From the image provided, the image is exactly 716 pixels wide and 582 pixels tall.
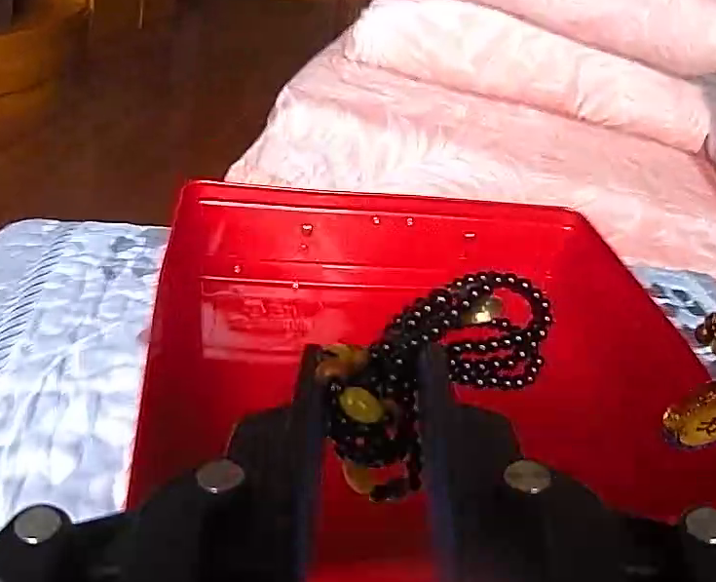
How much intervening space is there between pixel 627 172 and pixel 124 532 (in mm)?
867

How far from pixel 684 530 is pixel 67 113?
1942mm

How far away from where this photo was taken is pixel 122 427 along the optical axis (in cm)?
26.0

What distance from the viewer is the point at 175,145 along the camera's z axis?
1625 millimetres

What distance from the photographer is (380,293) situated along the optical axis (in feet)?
1.24

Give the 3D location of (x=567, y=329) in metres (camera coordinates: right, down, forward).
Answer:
(0.135, 0.027, 0.371)

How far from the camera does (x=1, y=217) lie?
3.929 ft

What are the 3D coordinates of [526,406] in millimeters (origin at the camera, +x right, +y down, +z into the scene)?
(92, 65, 319)

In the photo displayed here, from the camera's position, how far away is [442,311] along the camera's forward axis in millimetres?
138

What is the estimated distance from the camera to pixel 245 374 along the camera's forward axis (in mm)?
307

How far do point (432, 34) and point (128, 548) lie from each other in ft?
3.00

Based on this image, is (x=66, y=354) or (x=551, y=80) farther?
(x=551, y=80)

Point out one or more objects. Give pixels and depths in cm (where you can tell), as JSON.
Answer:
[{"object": "silvery quilted cloth", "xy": [19, 361], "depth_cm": 27.3}, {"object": "red box", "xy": [370, 253], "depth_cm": 36.3}, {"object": "black bead necklace", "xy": [468, 331]}]

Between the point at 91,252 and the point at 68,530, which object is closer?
the point at 68,530

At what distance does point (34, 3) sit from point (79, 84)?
1.283 ft

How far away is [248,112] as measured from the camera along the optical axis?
1.91 metres

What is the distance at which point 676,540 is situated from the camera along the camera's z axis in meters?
0.07

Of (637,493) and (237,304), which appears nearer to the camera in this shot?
(637,493)
